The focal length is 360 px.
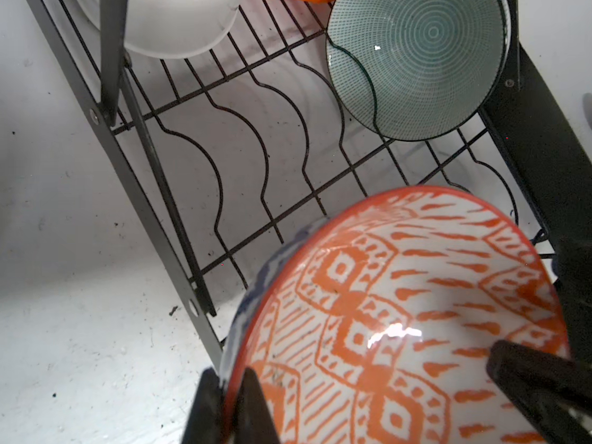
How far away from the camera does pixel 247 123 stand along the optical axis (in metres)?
0.242

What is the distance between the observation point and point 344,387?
15.4 centimetres

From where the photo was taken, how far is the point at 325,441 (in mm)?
146

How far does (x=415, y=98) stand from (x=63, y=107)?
0.231 meters

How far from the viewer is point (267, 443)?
0.072 metres

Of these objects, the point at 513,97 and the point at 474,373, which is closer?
the point at 474,373

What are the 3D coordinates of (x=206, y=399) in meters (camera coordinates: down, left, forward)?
(0.037, 0.021, 0.083)

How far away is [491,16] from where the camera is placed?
199mm

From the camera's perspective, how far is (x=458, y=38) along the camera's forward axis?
223 mm

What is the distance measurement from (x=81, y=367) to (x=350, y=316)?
0.148 metres

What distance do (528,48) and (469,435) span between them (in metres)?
0.388

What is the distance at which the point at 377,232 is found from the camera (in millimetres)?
139

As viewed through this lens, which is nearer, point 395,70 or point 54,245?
point 54,245

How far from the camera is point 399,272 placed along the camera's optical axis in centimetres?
15.1

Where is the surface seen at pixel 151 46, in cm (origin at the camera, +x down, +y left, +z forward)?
(-9.4, 8.2, 18.5)

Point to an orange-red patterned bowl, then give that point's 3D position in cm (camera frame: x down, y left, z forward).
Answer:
(407, 337), at (4.2, -4.2, 16.0)

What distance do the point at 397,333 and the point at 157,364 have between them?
13.4cm

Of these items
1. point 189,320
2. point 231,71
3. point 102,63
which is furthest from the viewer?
point 231,71
